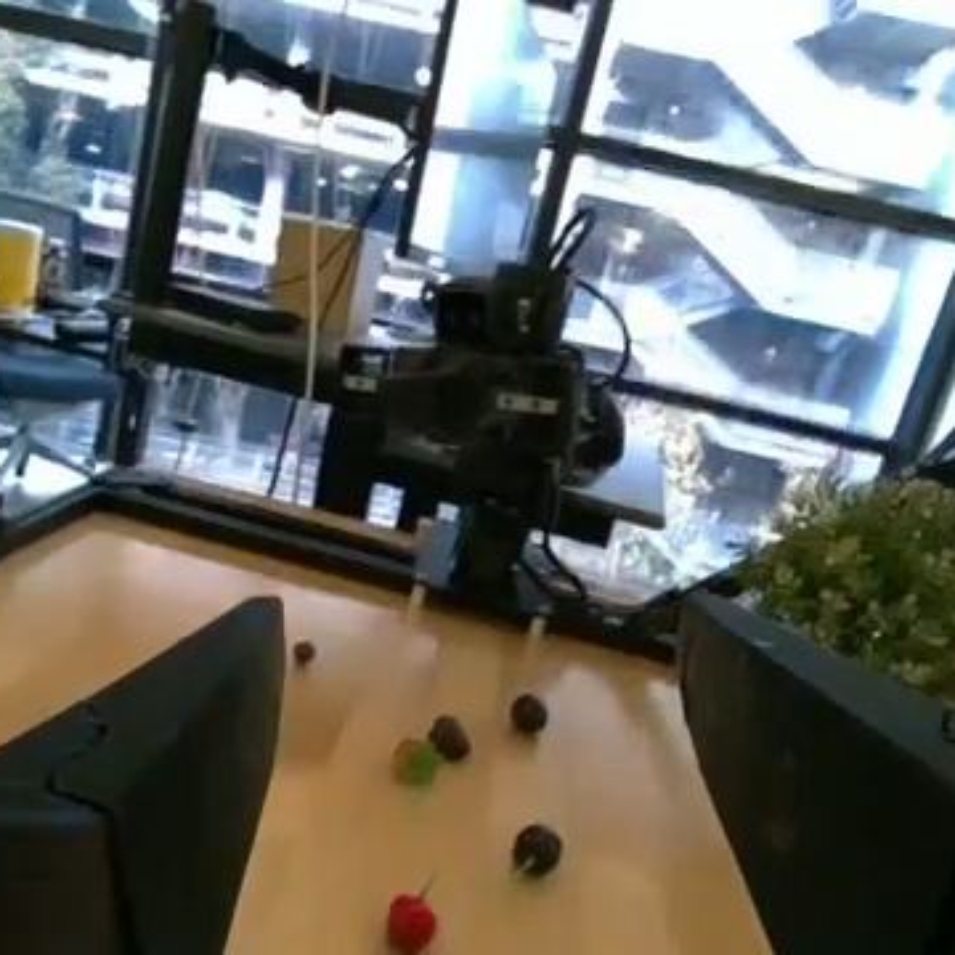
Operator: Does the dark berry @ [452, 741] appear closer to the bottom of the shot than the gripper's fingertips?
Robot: Yes.
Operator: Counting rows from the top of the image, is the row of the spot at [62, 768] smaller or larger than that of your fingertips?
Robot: The row number is larger for the spot at [62, 768].
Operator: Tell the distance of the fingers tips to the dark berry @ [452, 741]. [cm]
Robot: Measured from the fingertips, the dark berry @ [452, 741] is 43.9 cm away.
